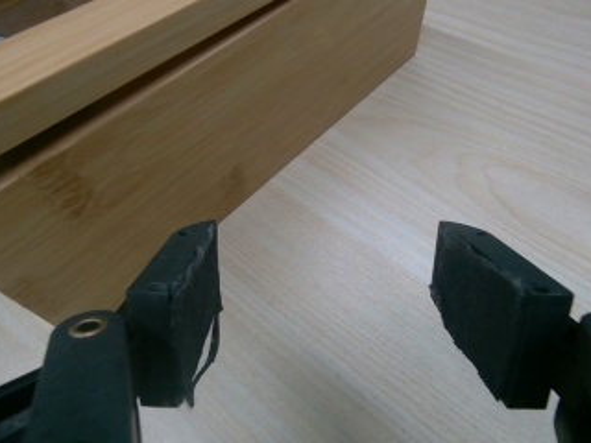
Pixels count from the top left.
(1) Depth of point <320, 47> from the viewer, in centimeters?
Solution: I'd say 16.5cm.
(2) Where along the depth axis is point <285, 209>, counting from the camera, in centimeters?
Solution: 18.0cm from the camera.
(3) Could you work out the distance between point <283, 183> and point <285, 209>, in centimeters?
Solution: Best guess: 1.5cm.
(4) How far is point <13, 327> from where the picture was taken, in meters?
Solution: Maybe 0.154m.
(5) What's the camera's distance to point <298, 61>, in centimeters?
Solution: Close to 15.9cm.
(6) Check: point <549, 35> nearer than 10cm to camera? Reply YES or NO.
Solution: NO
